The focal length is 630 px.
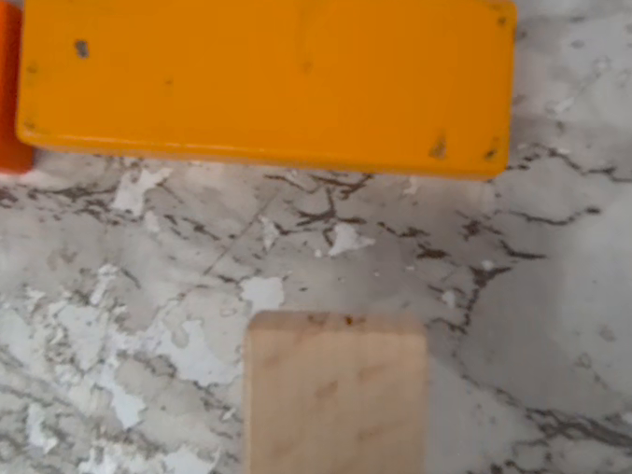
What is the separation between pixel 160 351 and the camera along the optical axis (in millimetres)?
124

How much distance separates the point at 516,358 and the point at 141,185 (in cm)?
8.0

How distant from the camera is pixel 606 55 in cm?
12.1

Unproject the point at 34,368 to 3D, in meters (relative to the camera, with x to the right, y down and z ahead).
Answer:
(-0.057, 0.024, 0.126)

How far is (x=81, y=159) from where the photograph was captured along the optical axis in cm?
12.5

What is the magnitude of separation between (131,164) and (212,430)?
5.2 centimetres

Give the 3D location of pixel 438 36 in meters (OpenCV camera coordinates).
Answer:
(0.021, -0.032, 0.108)

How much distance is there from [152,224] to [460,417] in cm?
7.0

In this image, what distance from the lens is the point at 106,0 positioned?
111 millimetres

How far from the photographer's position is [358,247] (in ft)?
0.403

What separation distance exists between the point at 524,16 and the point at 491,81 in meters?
0.023

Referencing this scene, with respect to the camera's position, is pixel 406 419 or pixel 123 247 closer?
pixel 406 419

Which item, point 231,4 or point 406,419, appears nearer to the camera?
point 406,419

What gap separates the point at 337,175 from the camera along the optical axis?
123mm

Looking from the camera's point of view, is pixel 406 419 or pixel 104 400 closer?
pixel 406 419

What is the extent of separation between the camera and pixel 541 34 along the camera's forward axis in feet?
0.398

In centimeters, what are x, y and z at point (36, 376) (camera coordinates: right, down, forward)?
(-5.6, 2.6, 12.6)

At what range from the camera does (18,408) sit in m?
0.126

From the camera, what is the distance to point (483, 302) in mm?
122
